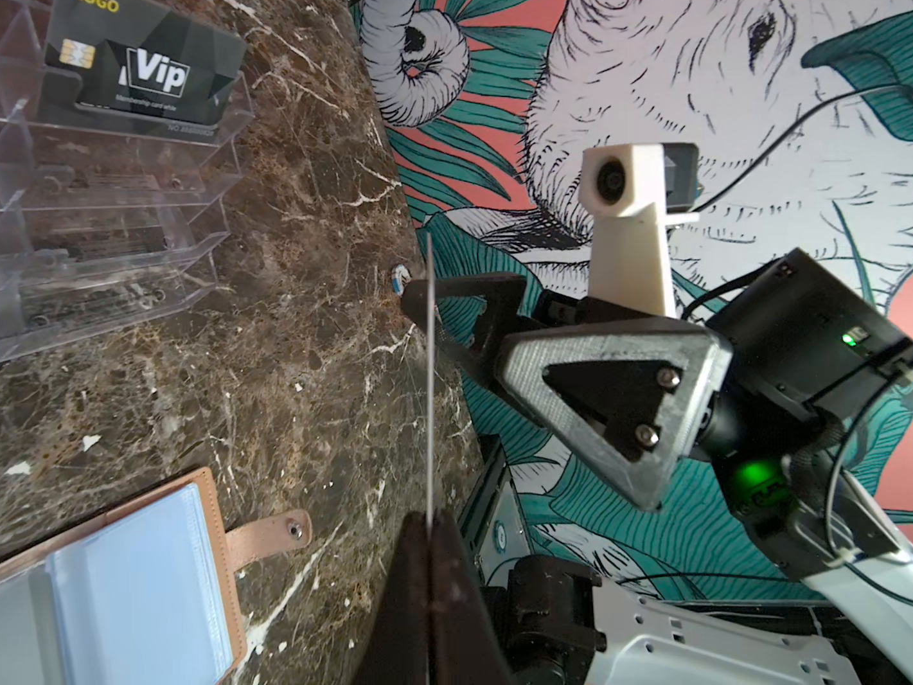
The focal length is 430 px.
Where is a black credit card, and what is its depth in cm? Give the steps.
Pixel: (158, 65)
Opposite edges: (46, 41), (237, 76)
Size in pixels = √((237 - 46)² + (76 - 41)²) = 194 px
Real size ≈ 8.1 cm
Distance = focal length × real size / size in pixels = 430 × 8.1 / 194 = 18.0 cm
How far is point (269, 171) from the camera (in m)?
0.388
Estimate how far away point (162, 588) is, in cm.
21.8
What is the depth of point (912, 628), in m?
0.255
